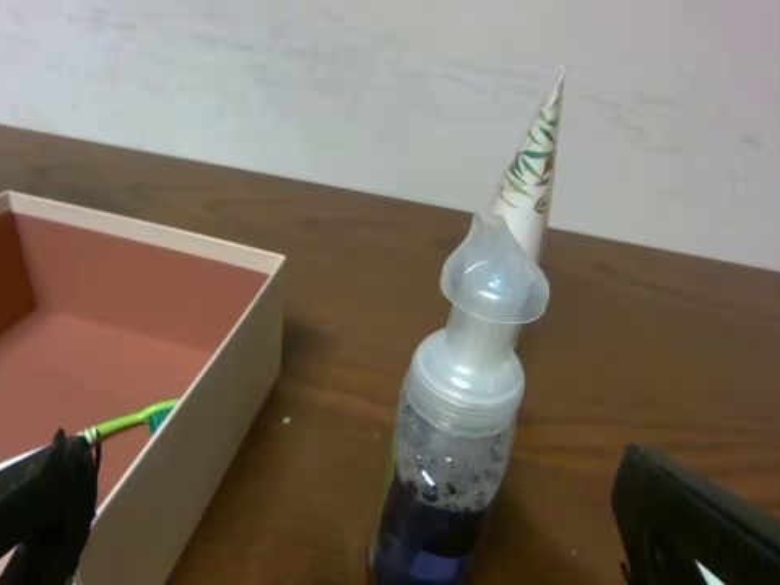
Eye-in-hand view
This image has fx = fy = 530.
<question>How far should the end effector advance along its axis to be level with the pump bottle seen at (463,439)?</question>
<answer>Moving straight along its axis, the tool tip reaches the level of the pump bottle seen at (463,439) after 2.6 inches.</answer>
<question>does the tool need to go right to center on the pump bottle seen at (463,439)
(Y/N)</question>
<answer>Y</answer>
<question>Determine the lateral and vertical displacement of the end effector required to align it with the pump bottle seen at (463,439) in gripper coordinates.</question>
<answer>Aligning the claw with the pump bottle seen at (463,439) in the gripper's own frame takes 1.4 inches right and 1.8 inches down.</answer>
